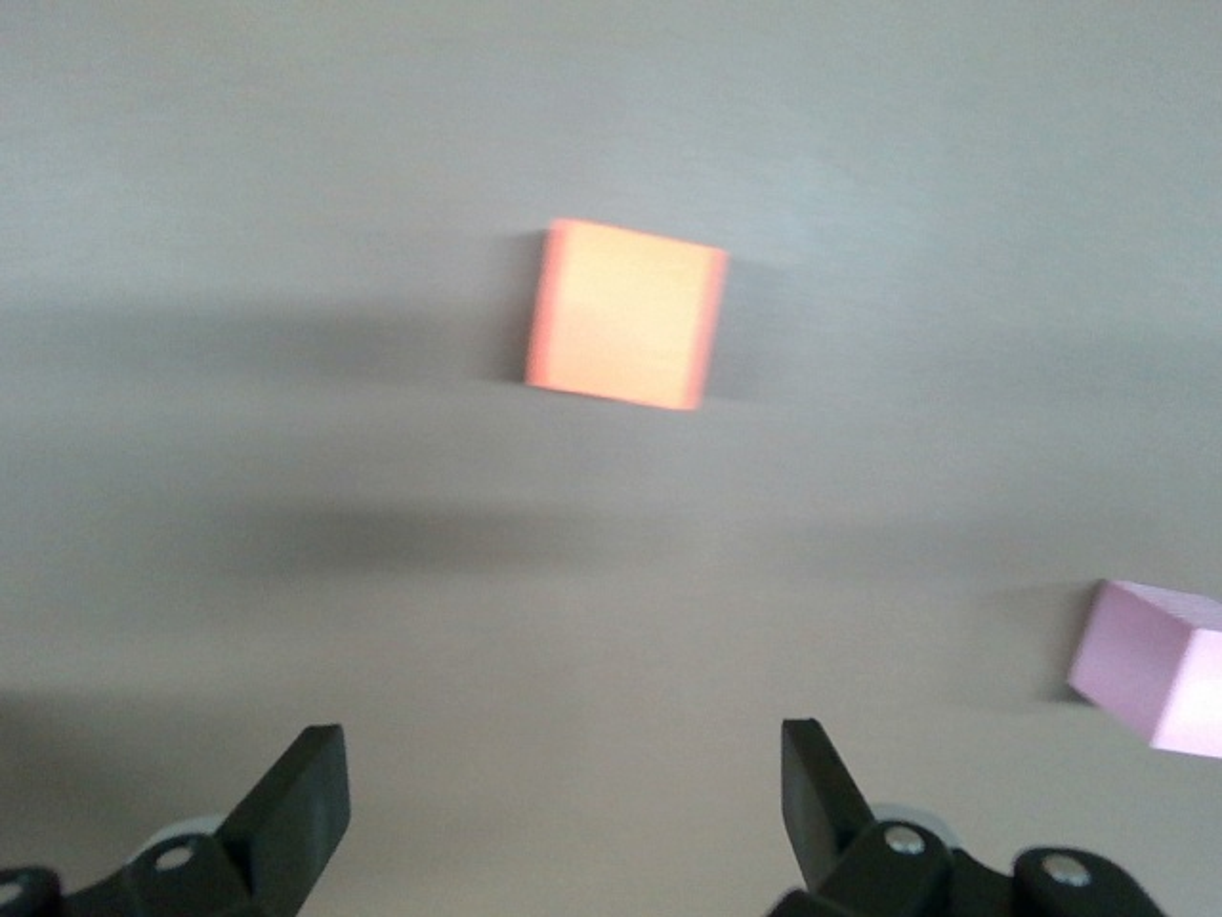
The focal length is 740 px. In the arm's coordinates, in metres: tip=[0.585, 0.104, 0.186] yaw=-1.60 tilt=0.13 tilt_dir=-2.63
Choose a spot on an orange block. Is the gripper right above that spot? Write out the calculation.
Orange block: at (625, 314)
Where the gripper would land: (561, 497)
Error right in the picture ~ 0.026 m
Error up in the picture ~ 0.086 m
Picture right, in the arm's axes = (cos(yaw), sin(yaw)) = (cos(-1.60), sin(-1.60)) = (-0.029, -1.000)
Picture up, in the arm's axes = (-sin(yaw), cos(yaw)) = (1.000, -0.029)
Move = error right * picture right + error up * picture up = 0.026 * (-0.029, -1.000) + 0.086 * (1.000, -0.029) = (0.085, -0.028) m
New position = tip + move = (0.585, 0.104) + (0.085, -0.028) = (0.670, 0.076) m
Distance to move = sqrt(0.085**2 + (-0.028)**2) = 0.089 m
Lined up (within 0.02 m)? 0.089 >= 0.02, so no
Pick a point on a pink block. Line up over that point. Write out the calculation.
Pink block: at (1148, 663)
Where the gripper would land: (561, 497)
Error right in the picture ~ 0.274 m
Error up in the picture ~ -0.080 m
Picture right, in the arm's axes = (cos(yaw), sin(yaw)) = (cos(-1.60), sin(-1.60)) = (-0.029, -1.000)
Picture up, in the arm's axes = (-sin(yaw), cos(yaw)) = (1.000, -0.029)
Move = error right * picture right + error up * picture up = 0.274 * (-0.029, -1.000) + (-0.080) * (1.000, -0.029) = (-0.088, -0.272) m
New position = tip + move = (0.585, 0.104) + (-0.088, -0.272) = (0.497, -0.168) m
Distance to move = sqrt((-0.088)**2 + (-0.272)**2) = 0.286 m
Lined up before the move (within 0.02 m)? 0.286 >= 0.02, so no
